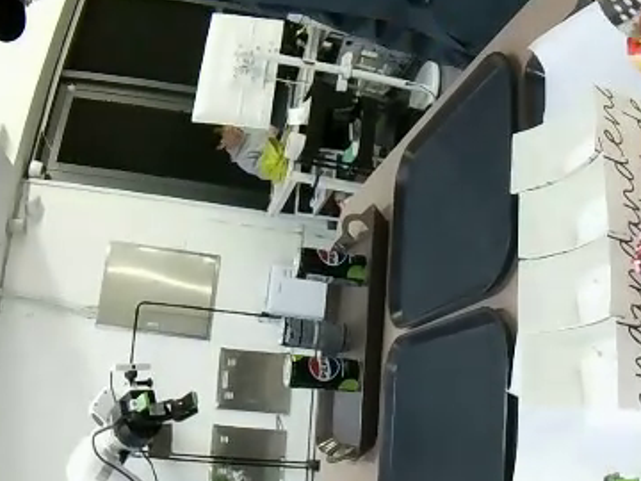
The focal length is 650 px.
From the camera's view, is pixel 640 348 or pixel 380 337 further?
pixel 380 337

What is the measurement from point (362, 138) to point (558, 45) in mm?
2358

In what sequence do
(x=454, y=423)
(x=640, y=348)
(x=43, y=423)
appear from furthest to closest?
(x=43, y=423), (x=454, y=423), (x=640, y=348)

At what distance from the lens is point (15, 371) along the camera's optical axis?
342.6cm

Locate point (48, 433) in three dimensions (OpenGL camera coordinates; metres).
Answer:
(-1.573, -1.052, -3.382)

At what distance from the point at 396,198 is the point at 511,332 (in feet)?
1.283

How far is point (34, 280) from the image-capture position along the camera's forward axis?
3.542 metres

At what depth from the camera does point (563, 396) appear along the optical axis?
0.396 metres

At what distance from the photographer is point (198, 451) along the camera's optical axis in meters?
3.517

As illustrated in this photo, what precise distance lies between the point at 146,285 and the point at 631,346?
3.509 meters

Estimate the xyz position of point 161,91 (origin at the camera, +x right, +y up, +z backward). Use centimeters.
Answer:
(-98.2, 91.7, -385.5)

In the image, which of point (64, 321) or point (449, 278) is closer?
point (449, 278)

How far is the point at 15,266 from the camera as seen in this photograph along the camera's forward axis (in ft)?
11.606

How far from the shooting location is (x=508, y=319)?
56.1cm

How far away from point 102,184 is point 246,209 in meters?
0.878

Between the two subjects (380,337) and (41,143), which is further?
(41,143)

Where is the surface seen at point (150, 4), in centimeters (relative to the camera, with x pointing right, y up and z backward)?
(-110.7, 152.0, -391.7)

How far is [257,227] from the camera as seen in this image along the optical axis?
3796 mm

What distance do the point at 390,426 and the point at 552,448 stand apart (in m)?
0.403

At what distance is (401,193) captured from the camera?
89.3 cm

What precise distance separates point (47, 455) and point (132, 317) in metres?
0.939

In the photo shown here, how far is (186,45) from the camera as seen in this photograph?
3.912 m

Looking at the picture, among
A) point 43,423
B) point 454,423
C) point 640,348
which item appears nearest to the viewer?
point 640,348
